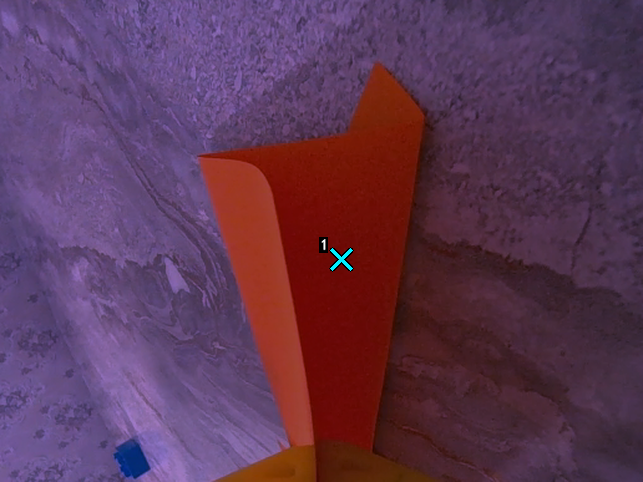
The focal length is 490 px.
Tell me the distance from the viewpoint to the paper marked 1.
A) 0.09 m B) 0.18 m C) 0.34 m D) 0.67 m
A)

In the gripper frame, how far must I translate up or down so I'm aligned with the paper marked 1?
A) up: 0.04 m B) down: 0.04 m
A)

